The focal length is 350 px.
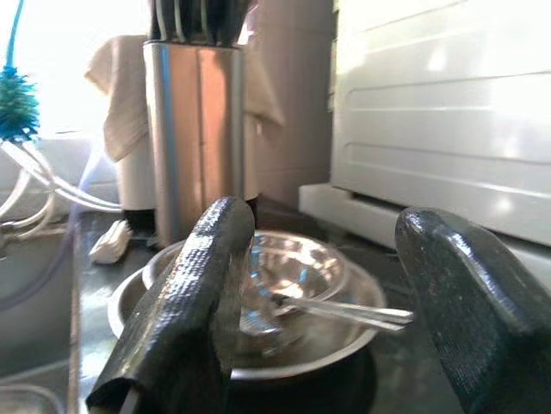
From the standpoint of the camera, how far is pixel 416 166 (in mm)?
454

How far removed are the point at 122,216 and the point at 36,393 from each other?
27.5 cm

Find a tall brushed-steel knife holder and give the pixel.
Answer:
[196,128]

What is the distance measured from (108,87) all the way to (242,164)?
0.228 m

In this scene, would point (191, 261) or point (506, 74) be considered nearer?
point (191, 261)

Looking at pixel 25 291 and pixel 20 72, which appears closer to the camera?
pixel 20 72

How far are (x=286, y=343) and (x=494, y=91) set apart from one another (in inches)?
13.27

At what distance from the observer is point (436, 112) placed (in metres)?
0.421

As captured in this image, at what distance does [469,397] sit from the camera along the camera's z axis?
0.066 m

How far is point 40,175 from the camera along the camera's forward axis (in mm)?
464

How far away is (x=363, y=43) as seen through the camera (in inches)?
20.11

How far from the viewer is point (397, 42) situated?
0.458 metres

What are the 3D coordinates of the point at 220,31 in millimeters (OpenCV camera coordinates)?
(-66, -200, 395)

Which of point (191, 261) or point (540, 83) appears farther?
point (540, 83)

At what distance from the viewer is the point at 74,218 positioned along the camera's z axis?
52.1cm

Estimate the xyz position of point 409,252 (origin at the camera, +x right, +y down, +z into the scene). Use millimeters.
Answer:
(35, 13, 91)

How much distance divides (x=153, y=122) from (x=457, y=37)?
1.177ft

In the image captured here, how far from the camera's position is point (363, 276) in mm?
270
